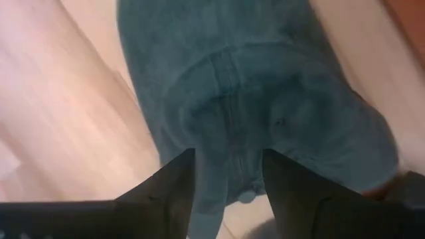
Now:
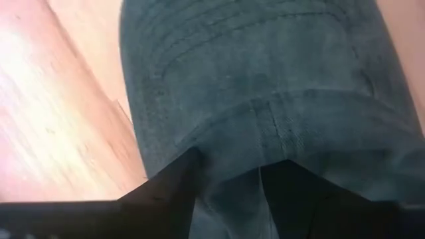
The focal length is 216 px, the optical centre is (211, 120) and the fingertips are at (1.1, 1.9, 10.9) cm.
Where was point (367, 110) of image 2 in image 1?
[291, 56]
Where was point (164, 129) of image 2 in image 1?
[154, 89]
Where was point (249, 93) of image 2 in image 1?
[207, 49]
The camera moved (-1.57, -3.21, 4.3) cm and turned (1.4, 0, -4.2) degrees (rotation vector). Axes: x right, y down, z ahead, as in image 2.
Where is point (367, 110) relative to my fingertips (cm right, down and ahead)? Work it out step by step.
In image 1: (291, 56)
Lens distortion: small
Corrected for the turn = (291, 56) rotated by (-1.4, 0, 4.2) degrees = (295, 68)
Shift in x = 295 - 367 = -72 px
Pixels from centre = 295 - 211 = 84 px
Depth = (focal length × move right - pixels from centre × move ahead) / shift = (216 × (-1.57) - 84 × 4.3) / (-72) = (-339.12 - 361.2) / (-72) = -700.32 / (-72) = 9.7 cm
Right of the camera = (x - centre x) × depth / focal length = (367 - 211) × 9.7 / 216 = 7.0 cm
Down from the camera = (y - centre y) × depth / focal length = (110 - 120) × 9.7 / 216 = -0.4 cm
Offset = (right, down, depth) - fingertips = (7.0, -0.4, 9.7) - (1.1, 1.9, 10.9) = (5.9, -2.3, -1.2) cm
If I closed now, would that point be between the fingertips? no
